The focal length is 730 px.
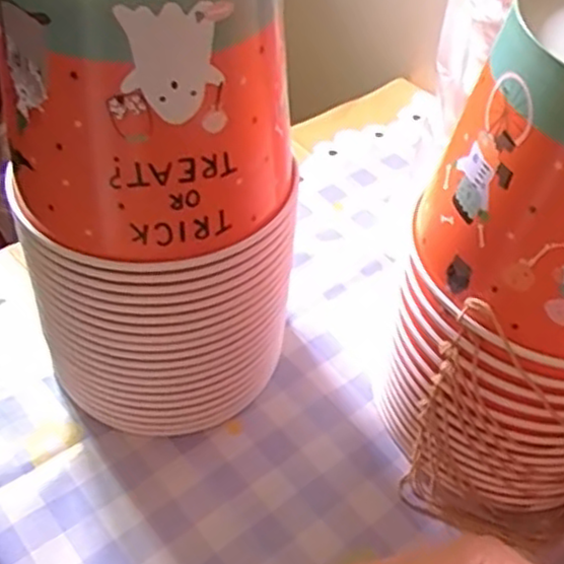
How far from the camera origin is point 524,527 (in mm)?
446

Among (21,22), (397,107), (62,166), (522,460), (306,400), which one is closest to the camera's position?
(21,22)

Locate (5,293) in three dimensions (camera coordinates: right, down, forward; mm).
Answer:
(-205, 9, 547)

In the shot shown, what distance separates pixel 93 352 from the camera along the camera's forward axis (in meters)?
0.426

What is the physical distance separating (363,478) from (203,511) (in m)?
0.101

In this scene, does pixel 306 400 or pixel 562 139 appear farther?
pixel 306 400

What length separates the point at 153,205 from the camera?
1.147 ft

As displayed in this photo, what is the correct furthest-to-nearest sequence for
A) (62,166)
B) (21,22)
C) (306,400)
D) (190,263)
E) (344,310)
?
(344,310), (306,400), (190,263), (62,166), (21,22)

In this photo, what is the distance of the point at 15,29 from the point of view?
0.317 metres

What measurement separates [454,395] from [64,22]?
0.879 ft

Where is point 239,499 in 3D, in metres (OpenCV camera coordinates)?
(-0.025, 0.132, 0.446)

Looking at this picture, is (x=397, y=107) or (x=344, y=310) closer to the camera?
(x=344, y=310)

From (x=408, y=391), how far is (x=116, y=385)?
17.7cm

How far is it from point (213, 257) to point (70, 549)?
187 millimetres

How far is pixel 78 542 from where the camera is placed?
42.1 centimetres

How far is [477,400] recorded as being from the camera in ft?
1.287

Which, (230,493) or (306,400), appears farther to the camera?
(306,400)

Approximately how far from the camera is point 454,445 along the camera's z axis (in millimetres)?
425

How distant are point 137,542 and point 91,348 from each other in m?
0.114

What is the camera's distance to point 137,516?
0.434 m

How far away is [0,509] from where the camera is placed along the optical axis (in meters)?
0.432

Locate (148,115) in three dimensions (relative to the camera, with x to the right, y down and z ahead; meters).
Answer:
(-0.059, -0.073, 0.322)

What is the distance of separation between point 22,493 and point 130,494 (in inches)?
2.49
